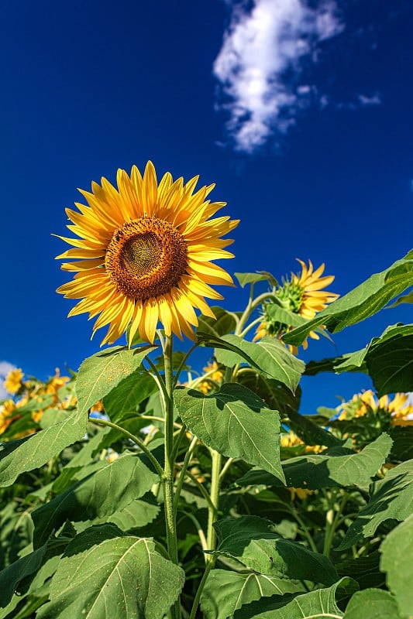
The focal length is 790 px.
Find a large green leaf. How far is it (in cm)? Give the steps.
Location: (328, 468)
Edges: (238, 483), (385, 459)
Size in the image = √((385 - 238)² + (483 - 459)²) = 149 px
Actual size ≈ 16.3 cm
Depth = focal length · actual size / size in the image = 790 · 16.3 / 149 = 86.4 cm
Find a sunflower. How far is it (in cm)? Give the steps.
Location: (146, 254)
Edges: (101, 344), (195, 177)
Size in the image = √((195 - 101)² + (344 - 177)²) = 192 px
Actual size ≈ 21.5 cm
Depth = focal length · actual size / size in the image = 790 · 21.5 / 192 = 88.5 cm
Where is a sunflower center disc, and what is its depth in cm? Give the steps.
Location: (146, 258)
Edges: (118, 289), (173, 227)
Size in the image = √((173 - 118)² + (289 - 227)²) = 83 px
Actual size ≈ 9.4 cm
Depth = focal length · actual size / size in the image = 790 · 9.4 / 83 = 89.5 cm
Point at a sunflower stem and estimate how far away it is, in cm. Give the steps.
Location: (213, 501)
Edges: (209, 562), (217, 451)
Size in the image = √((217 - 209)² + (562 - 451)²) = 111 px
Actual size ≈ 13.9 cm
Depth = focal length · actual size / size in the image = 790 · 13.9 / 111 = 98.9 cm
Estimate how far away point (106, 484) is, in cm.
86.8
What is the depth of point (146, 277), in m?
0.889
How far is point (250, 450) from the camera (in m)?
0.726
